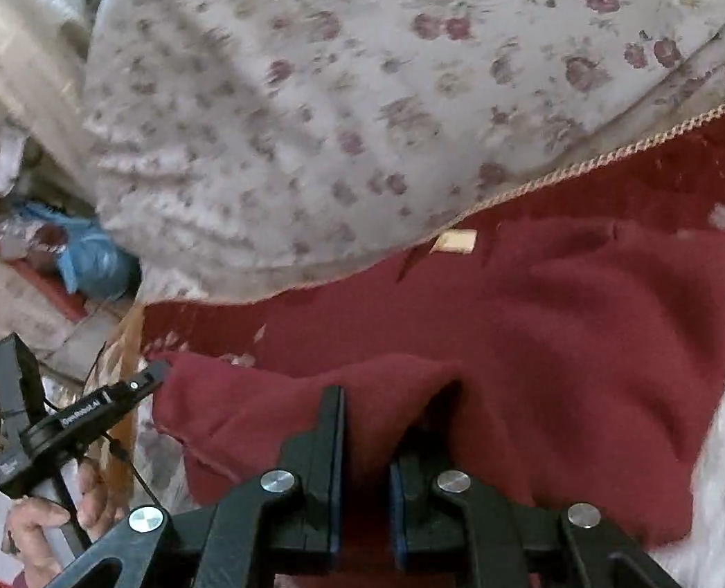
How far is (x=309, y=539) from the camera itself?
68 millimetres

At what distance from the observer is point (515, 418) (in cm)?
17.5

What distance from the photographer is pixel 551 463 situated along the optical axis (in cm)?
14.7

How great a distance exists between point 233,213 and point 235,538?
1.792ft

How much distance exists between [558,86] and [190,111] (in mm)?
466

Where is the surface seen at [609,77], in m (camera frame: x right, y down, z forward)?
(0.170, -0.148, 0.228)

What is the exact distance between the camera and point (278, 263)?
1.827 ft

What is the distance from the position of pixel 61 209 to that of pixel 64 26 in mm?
759

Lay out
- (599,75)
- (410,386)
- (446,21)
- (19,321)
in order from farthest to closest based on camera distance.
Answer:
(19,321) → (446,21) → (599,75) → (410,386)

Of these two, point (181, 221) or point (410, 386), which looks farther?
point (181, 221)

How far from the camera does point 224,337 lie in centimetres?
65.1

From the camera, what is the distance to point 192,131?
537 mm

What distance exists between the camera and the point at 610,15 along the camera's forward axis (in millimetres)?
204

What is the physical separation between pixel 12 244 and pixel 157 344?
2.261ft

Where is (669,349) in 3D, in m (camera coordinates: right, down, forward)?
(0.125, 0.023, 0.139)

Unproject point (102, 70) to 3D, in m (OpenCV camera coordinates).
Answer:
(-0.427, -0.366, 0.530)

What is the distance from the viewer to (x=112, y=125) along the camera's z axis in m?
0.606

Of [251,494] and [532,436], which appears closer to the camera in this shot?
[251,494]

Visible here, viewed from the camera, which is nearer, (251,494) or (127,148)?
(251,494)

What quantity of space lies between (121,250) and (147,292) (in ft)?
1.016

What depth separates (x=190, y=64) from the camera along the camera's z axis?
1.462 ft

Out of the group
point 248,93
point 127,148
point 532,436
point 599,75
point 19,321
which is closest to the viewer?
point 532,436

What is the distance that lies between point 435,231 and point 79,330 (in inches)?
61.90
